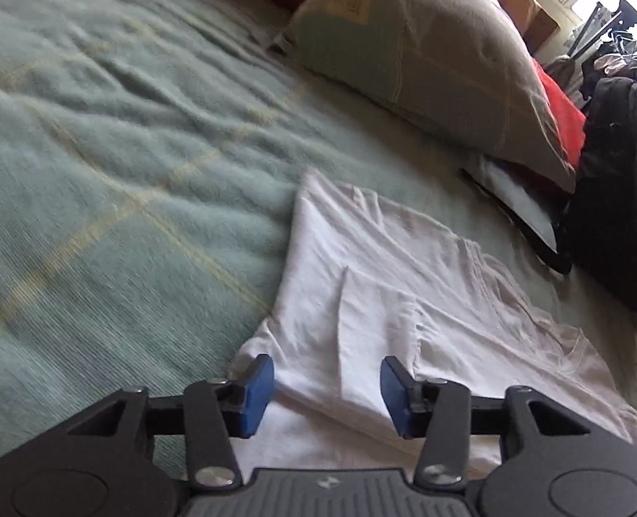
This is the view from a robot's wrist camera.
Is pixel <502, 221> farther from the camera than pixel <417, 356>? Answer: Yes
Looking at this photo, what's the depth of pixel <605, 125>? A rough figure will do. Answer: 468 millimetres
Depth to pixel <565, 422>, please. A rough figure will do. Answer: 72 millimetres
